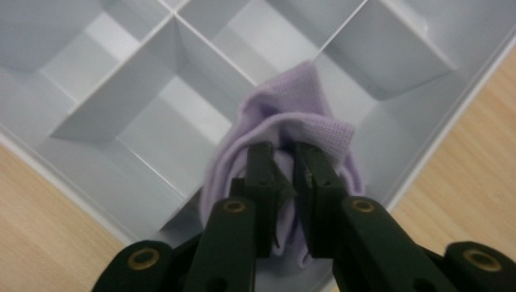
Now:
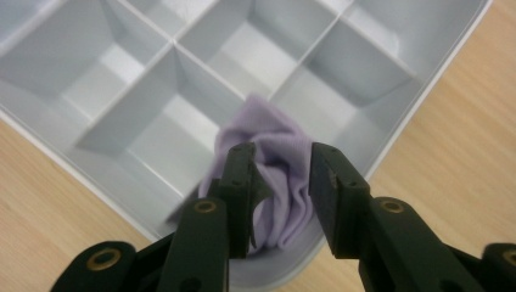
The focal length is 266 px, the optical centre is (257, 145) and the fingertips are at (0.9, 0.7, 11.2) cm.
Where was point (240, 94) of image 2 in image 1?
[249, 79]
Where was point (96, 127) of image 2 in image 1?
[80, 110]
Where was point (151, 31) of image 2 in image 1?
[149, 0]
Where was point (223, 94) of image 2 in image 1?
[231, 80]
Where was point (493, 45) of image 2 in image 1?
out of view
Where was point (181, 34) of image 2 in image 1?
[184, 5]
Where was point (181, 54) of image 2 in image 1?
[184, 28]
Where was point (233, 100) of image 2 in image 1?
[241, 85]
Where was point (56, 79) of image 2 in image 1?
[31, 52]
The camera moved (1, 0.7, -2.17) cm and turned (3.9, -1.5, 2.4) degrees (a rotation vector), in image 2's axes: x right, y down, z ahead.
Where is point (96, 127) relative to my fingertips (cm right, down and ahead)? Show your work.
Match in image 1: (80, 110)
Lens distortion: small
Without the rotation = (80, 110) rotated by (-3.9, 1.5, -2.4) degrees = (90, 136)
Disparity in y = 136 - 127 = 9 px, too small to triangulate
Estimated depth ≈ 13.9 cm
Right of the camera = (x - centre x) × depth / focal length = (96 - 257) × 13.9 / 266 = -8.4 cm
Down from the camera = (y - centre y) × depth / focal length = (127 - 145) × 13.9 / 266 = -0.9 cm
From the fingertips = (right, down, depth) - fingertips = (-8.4, -0.9, 13.9) - (0.9, 0.7, 11.2) = (-9.3, -1.6, 2.7) cm
If I closed now, would that point be between the fingertips? no
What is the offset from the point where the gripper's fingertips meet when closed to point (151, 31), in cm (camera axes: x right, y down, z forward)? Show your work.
Match in image 1: (149, 0)
Lens distortion: small
Without the rotation = (149, 0) rotated by (-3.9, 1.5, -2.4) degrees = (155, 28)
Disparity in x = 155 - 151 = 4 px, too small to triangulate
Estimated depth ≈ 15.7 cm
Right of the camera ≈ -6.3 cm
Down from the camera ≈ -6.9 cm
From the fingertips = (right, down, depth) - fingertips = (-6.3, -6.9, 15.7) - (0.9, 0.7, 11.2) = (-7.2, -7.6, 4.5) cm
If I closed now, would that point be between the fingertips? no
